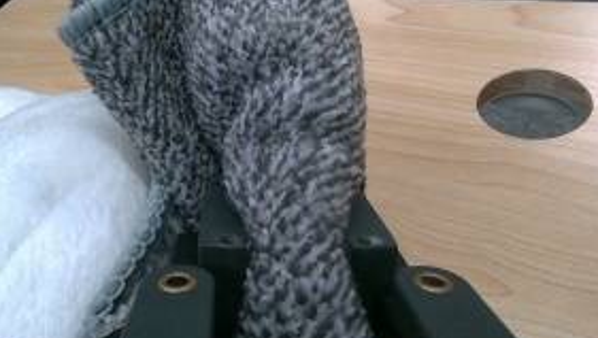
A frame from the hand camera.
How far off is the spot at pixel (309, 228) from whoever took this picture? No need to be exact. Answer: 8cm
How far back from the lens is the spot at pixel (496, 196)? No need to be exact. Answer: 22cm
Do you think the spot at pixel (388, 105) or the spot at pixel (277, 113) is closer to the camera? Answer: the spot at pixel (277, 113)
Could you estimate how far the spot at pixel (275, 96) is from the camera? No need to be exact. Answer: 8cm
Distance of the spot at pixel (120, 35) from the lens? No need to be exact. Answer: 9cm
Along the viewing direction, how far away is the spot at pixel (333, 192)? No need to be exact. Answer: 8cm
Straight-line distance, the spot at pixel (333, 192) to the spot at pixel (388, 105)? No need to be exact. Answer: 20cm
